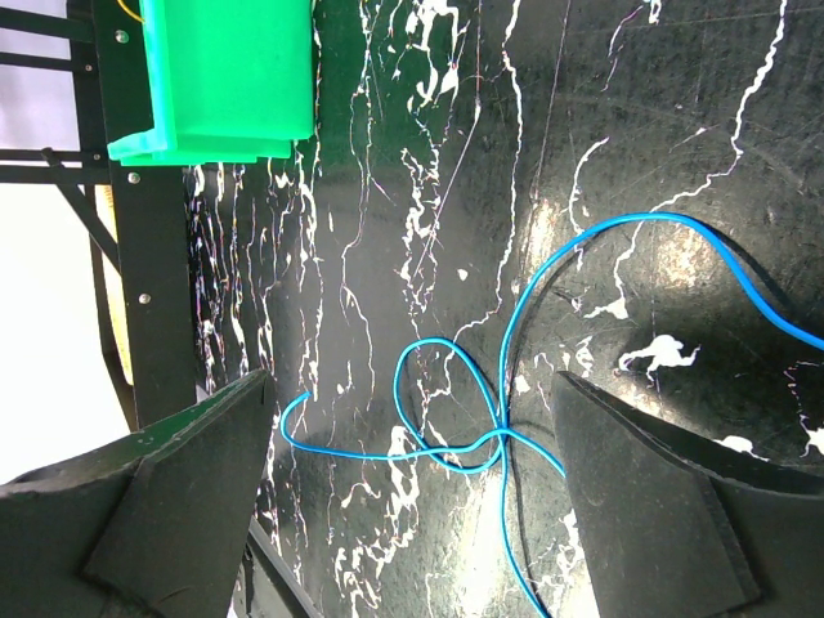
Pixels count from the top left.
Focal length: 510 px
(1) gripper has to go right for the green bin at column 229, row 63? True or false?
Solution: False
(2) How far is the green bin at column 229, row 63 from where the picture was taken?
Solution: Approx. 23.0 cm
